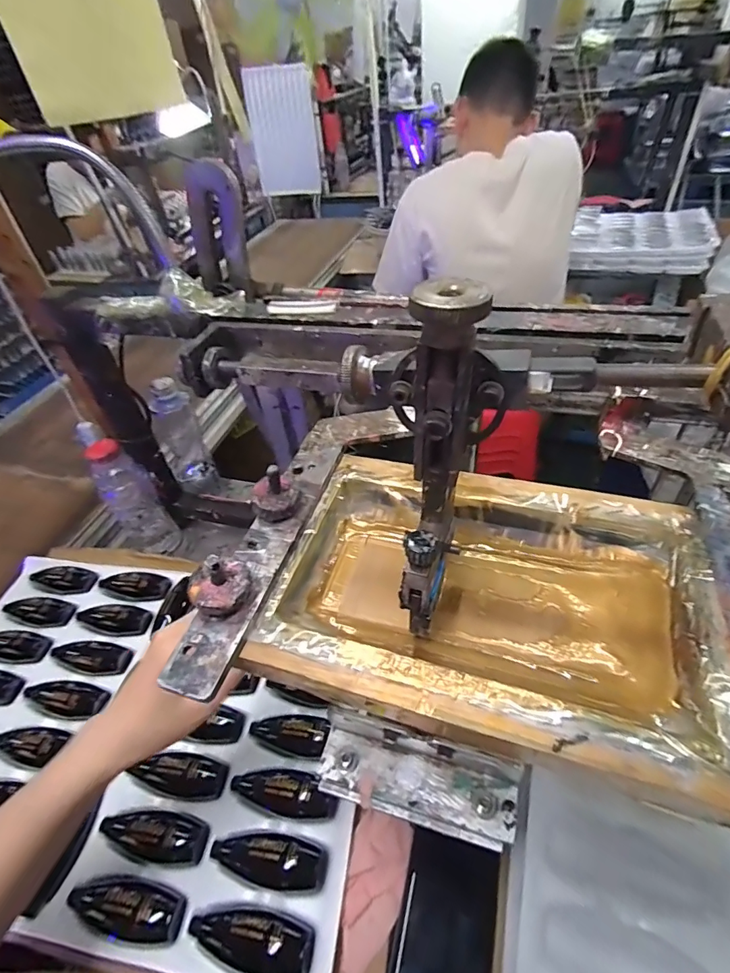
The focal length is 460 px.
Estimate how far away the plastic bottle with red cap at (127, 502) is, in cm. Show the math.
Endpoints: (97, 439), (166, 553)
Physical size ≈ 19.1 cm
Size in pixels = sqrt((166 - 97)^2 + (553 - 439)^2) = 133 px
Distance from the camera = focal length * physical size / size in pixels = 460 * 19.1 / 133 = 66.1 cm
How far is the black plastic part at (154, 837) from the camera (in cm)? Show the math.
Endpoints: (100, 827), (207, 843)
Physical size ≈ 10.2 cm
Size in pixels = sqrt((207 - 100)^2 + (843 - 827)^2) = 108 px
Distance from the camera = focal length * physical size / size in pixels = 460 * 10.2 / 108 = 43.4 cm
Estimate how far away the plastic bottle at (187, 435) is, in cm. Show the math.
Endpoints: (159, 378), (200, 494)
Physical size ≈ 18.6 cm
Size in pixels = sqrt((200 - 159)^2 + (494 - 378)^2) = 123 px
Distance from the camera = focal length * physical size / size in pixels = 460 * 18.6 / 123 = 69.6 cm
